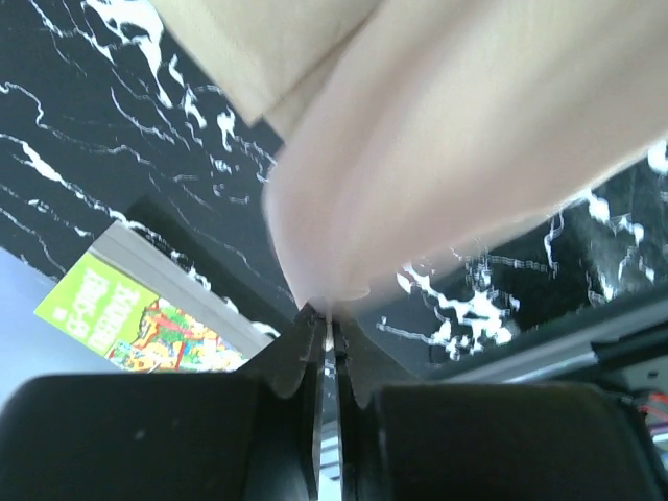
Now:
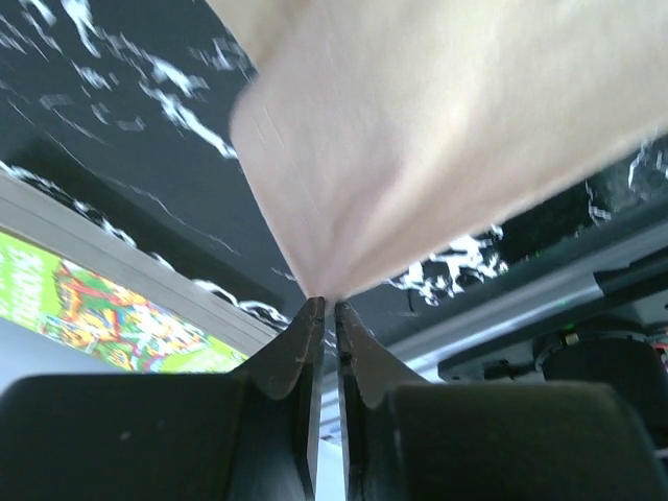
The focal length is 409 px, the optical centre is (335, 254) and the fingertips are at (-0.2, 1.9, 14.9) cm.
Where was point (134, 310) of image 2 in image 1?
[202, 344]
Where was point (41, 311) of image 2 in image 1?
[117, 338]
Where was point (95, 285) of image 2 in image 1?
[177, 320]
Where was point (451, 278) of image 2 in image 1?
[473, 338]
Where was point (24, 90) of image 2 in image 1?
[163, 168]
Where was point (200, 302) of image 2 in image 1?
[256, 341]
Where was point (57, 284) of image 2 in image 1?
[143, 317]
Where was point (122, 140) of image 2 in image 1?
[227, 209]
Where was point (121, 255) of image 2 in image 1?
[200, 297]
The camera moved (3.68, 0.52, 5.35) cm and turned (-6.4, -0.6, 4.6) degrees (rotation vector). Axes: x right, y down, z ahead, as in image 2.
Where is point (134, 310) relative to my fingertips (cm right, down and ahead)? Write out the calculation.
Same point in image 1: (202, 344)
Lens distortion: small
With the camera's turn undone = (202, 344) rotated by (6.4, 0.6, -4.6) degrees = (215, 307)
Disparity in x = 215 - 134 = 81 px
Pixels from centre = 215 - 335 = -120 px
Depth = (focal length · move right - pixels from centre · move ahead) / disparity = (409 · 3.68 - (-120) · 5.35) / 81 = (1505.12 - (-642)) / 81 = 2147.12 / 81 = 26.5 cm
Right of the camera ≈ -13.2 cm
Down from the camera ≈ 3.7 cm
From the fingertips = (right, down, depth) - fingertips = (-13.2, 3.7, 26.5) - (-0.2, 1.9, 14.9) = (-13.0, 1.8, 11.6) cm
Between the fingers? no
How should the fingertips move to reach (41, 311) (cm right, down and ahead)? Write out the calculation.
Same point in image 1: (117, 338)
Lens distortion: small
With the camera's turn undone = (117, 338) rotated by (6.4, 0.6, -4.6) degrees = (132, 308)
Disparity in x = 132 - 41 = 91 px
Pixels from centre = 132 - 335 = -203 px
Depth = (focal length · move right - pixels from centre · move ahead) / disparity = (409 · 3.68 - (-203) · 5.35) / 91 = (1505.12 - (-1086.05)) / 91 = 2591.17 / 91 = 28.5 cm
Right of the camera ≈ -20.8 cm
Down from the camera ≈ 4.1 cm
From the fingertips = (right, down, depth) - fingertips = (-20.8, 4.1, 28.5) - (-0.2, 1.9, 14.9) = (-20.6, 2.2, 13.6) cm
Between the fingers? no
